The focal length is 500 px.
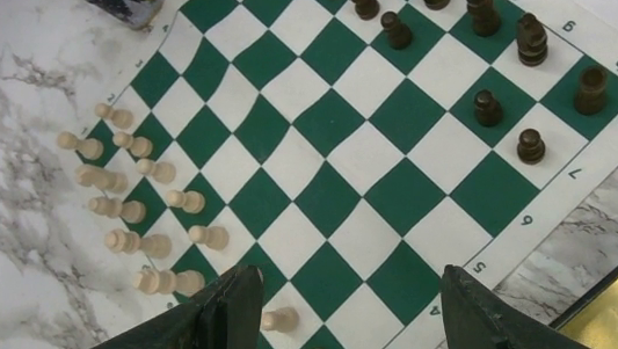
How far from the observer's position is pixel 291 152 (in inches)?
13.64

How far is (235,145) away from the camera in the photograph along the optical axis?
1.217 ft

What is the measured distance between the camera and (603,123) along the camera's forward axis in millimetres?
260

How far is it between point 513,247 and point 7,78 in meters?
0.486

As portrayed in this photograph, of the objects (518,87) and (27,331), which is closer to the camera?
(518,87)

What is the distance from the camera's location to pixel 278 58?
370 mm

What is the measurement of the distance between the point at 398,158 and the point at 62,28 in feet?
1.167

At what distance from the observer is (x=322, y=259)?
12.55 inches

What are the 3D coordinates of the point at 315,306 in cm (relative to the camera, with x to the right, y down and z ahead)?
(0.5, 8.3, 31.4)

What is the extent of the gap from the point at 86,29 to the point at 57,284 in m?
0.224

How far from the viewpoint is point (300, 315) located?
12.47 inches

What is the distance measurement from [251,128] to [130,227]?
0.125 meters

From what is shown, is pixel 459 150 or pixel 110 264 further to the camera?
pixel 110 264

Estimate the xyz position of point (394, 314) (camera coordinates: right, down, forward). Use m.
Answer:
(0.051, 0.083, 0.289)

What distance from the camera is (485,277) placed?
26.8 centimetres

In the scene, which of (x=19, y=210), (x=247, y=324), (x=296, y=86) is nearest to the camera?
(x=247, y=324)

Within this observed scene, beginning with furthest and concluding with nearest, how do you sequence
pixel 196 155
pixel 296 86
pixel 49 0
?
pixel 49 0 > pixel 196 155 > pixel 296 86

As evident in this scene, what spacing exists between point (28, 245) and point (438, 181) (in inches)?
14.00

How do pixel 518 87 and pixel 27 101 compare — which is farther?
pixel 27 101

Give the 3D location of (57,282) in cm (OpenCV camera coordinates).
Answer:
(-20.2, 8.8, 42.5)

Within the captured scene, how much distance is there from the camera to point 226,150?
0.374 metres

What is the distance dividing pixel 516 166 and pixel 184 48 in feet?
0.887

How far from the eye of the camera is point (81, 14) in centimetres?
48.6
